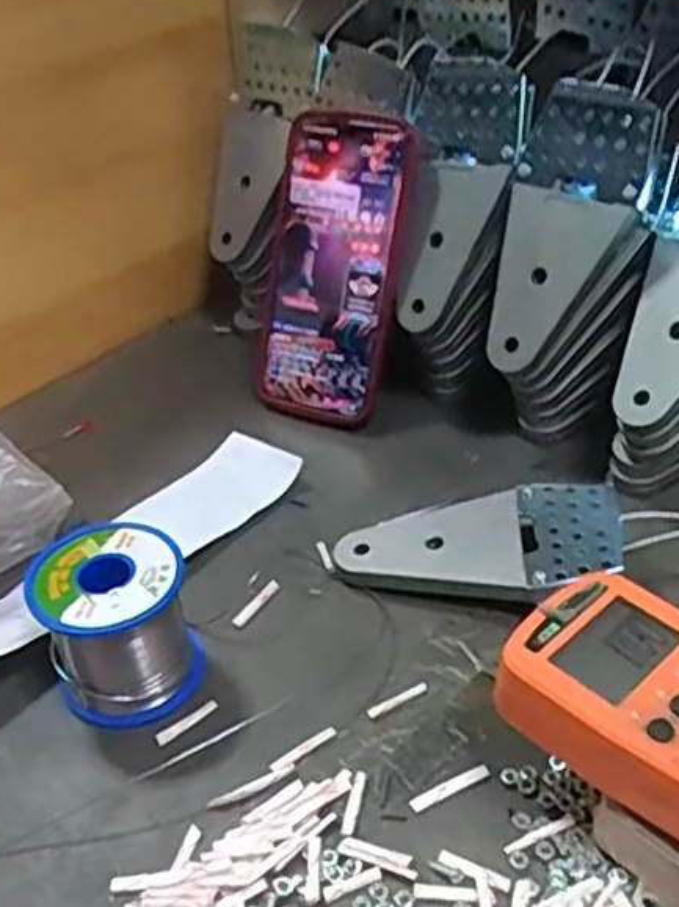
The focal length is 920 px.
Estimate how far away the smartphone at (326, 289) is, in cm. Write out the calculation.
Edges: (358, 111), (312, 423)
Physical span across the line of sight ≈ 18.6 cm
Apparent span = √((358 - 312)² + (423 - 111)²) = 315 px
Depth = focal length · physical span / apparent span = 920 · 18.6 / 315 = 54.3 cm
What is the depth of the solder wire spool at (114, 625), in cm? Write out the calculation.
Edges: (94, 524), (139, 727)
Physical span across the line of sight ≈ 9.2 cm
Apparent span = √((139 - 94)² + (727 - 524)²) = 208 px
Depth = focal length · physical span / apparent span = 920 · 9.2 / 208 = 40.7 cm
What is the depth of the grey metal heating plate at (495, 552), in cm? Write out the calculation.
Edges: (336, 574), (619, 507)
Physical span across the line of sight ≈ 14.3 cm
Apparent span = √((619 - 336)² + (574 - 507)²) = 291 px
Depth = focal length · physical span / apparent span = 920 · 14.3 / 291 = 45.2 cm
